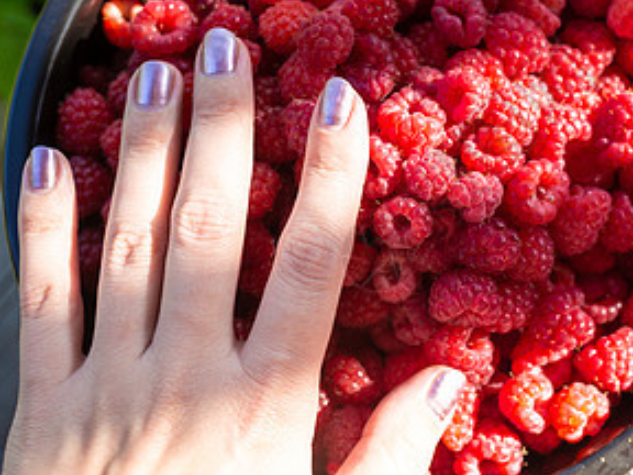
depth of the raspberry seen at (x=554, y=330):
30 cm.
the raspberry seen at (x=554, y=330) len:
2 cm.
